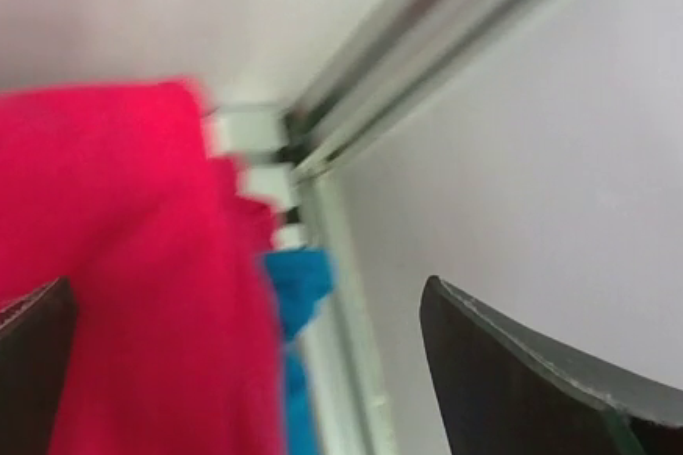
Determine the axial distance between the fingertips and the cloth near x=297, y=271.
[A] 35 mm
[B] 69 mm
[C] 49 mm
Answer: A
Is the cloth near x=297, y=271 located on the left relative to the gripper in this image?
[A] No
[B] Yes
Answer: A
